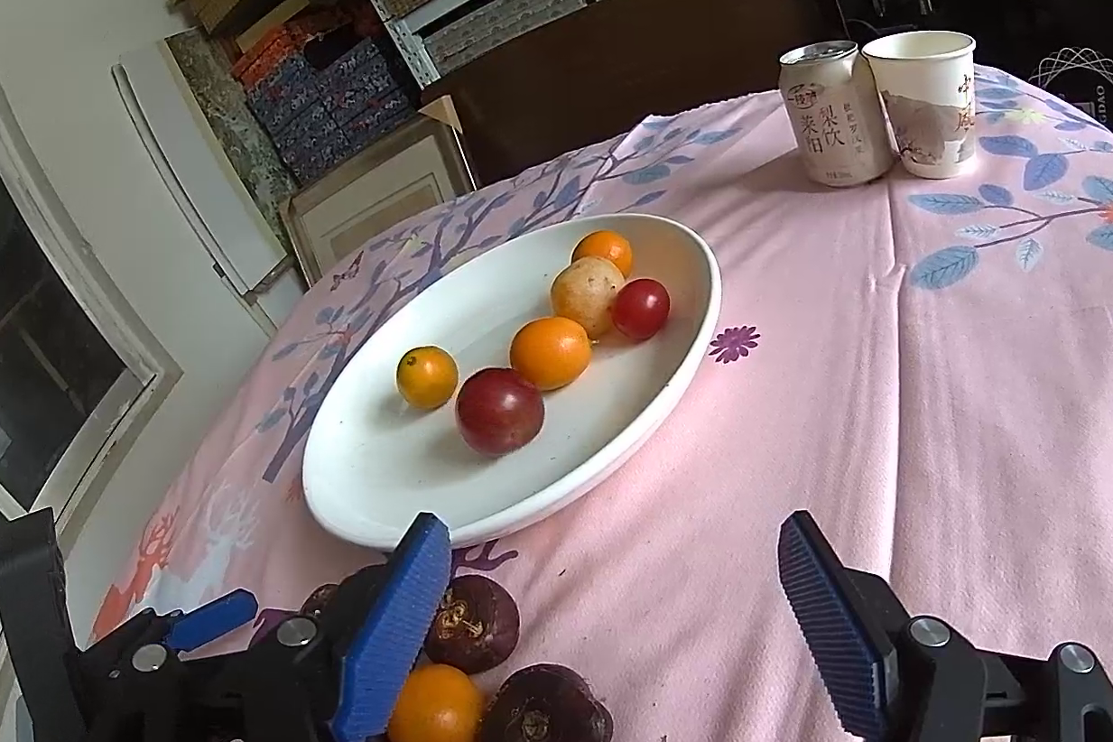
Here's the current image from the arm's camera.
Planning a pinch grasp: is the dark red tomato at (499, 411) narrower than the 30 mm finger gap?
no
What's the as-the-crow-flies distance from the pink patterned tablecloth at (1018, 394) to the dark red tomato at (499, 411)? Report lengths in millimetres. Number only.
217
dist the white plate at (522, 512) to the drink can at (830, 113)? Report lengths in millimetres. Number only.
289
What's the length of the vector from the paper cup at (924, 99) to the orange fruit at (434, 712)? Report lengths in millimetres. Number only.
377
